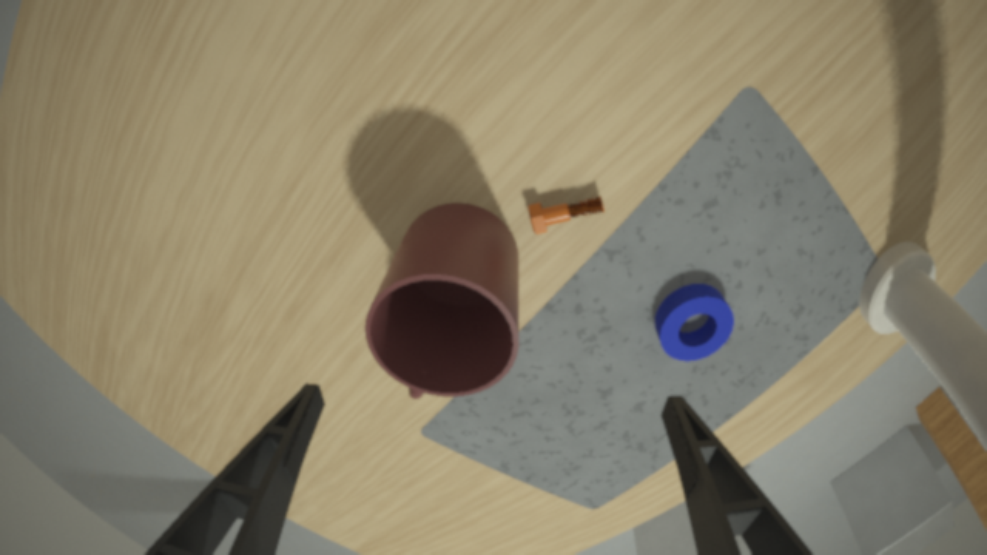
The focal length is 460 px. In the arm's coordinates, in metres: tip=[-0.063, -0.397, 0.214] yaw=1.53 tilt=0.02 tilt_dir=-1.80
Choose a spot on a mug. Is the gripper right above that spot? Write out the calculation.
Mug: pixel (449, 316)
Spot straight below the gripper: (507, 169)
Error right in the picture ~ -0.038 m
Error up in the picture ~ -0.105 m
Picture right, in the arm's axes = (cos(yaw), sin(yaw)) = (cos(1.53), sin(1.53)) = (0.041, 0.999)
Picture up, in the arm's axes = (-sin(yaw), cos(yaw)) = (-0.999, 0.041)
Move = error right * picture right + error up * picture up = -0.038 * (0.041, 0.999) + (-0.105) * (-0.999, 0.041) = (0.103, -0.042) m
Goal = tip + move = (-0.063, -0.397) + (0.103, -0.042) = (0.040, -0.439) m
Distance to move = sqrt(0.103**2 + (-0.042)**2) = 0.111 m
Lined up (within 0.02 m)? 0.111 >= 0.02, so no
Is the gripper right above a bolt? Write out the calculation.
Bolt: pixel (562, 213)
Spot straight below the gripper: (507, 169)
Error right in the picture ~ 0.035 m
Error up in the picture ~ -0.023 m
Picture right, in the arm's axes = (cos(yaw), sin(yaw)) = (cos(1.53), sin(1.53)) = (0.041, 0.999)
Picture up, in the arm's axes = (-sin(yaw), cos(yaw)) = (-0.999, 0.041)
Move = error right * picture right + error up * picture up = 0.035 * (0.041, 0.999) + (-0.023) * (-0.999, 0.041) = (0.024, 0.034) m
Goal = tip + move = (-0.063, -0.397) + (0.024, 0.034) = (-0.039, -0.363) m
Distance to move = sqrt(0.024**2 + 0.034**2) = 0.042 m
Lined up (within 0.02 m)? 0.042 >= 0.02, so no
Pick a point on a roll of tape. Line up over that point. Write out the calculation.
Roll of tape: pixel (700, 336)
Spot straight below the gripper: (507, 169)
Error right in the picture ~ 0.160 m
Error up in the picture ~ -0.122 m
Picture right, in the arm's axes = (cos(yaw), sin(yaw)) = (cos(1.53), sin(1.53)) = (0.041, 0.999)
Picture up, in the arm's axes = (-sin(yaw), cos(yaw)) = (-0.999, 0.041)
Move = error right * picture right + error up * picture up = 0.160 * (0.041, 0.999) + (-0.122) * (-0.999, 0.041) = (0.128, 0.155) m
Goal = tip + move = (-0.063, -0.397) + (0.128, 0.155) = (0.065, -0.242) m
Distance to move = sqrt(0.128**2 + 0.155**2) = 0.201 m
Already lined up (within 0.02 m)? 0.201 >= 0.02, so no
